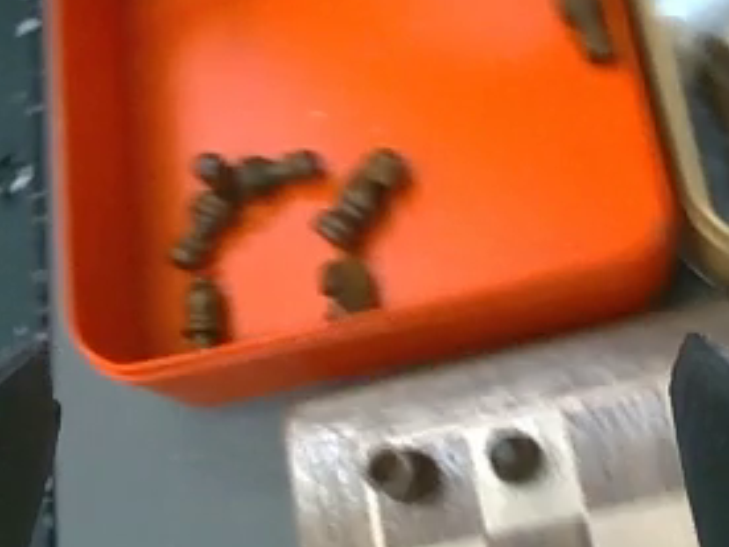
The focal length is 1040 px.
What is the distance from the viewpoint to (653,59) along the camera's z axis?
0.974ft

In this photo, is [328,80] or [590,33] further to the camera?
[328,80]

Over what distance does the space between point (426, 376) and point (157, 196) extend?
13.2cm

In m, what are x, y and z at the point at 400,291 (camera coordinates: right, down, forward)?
(0.012, 0.006, 0.352)

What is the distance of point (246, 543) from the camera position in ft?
1.132

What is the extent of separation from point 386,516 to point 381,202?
0.353 feet

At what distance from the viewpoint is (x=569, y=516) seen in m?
0.297

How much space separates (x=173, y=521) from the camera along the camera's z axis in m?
0.354

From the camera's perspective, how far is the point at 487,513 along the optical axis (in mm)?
303

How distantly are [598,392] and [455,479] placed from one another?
49 mm

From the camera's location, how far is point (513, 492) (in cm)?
30.3

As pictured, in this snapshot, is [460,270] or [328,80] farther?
[328,80]

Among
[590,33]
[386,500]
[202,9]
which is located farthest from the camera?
[202,9]

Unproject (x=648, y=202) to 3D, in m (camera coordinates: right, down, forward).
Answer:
(0.093, -0.024, 0.337)

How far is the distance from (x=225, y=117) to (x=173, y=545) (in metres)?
0.155

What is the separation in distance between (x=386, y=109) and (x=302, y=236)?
0.055 metres

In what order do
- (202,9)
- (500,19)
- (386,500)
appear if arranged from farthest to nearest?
1. (202,9)
2. (500,19)
3. (386,500)

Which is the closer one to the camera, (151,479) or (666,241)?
(666,241)

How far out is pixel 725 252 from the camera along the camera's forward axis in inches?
11.25

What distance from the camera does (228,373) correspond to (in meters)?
0.324

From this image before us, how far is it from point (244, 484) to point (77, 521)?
2.43 inches

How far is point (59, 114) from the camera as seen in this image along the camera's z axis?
34.3 centimetres

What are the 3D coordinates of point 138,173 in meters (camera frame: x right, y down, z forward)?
(-0.085, -0.038, 0.390)
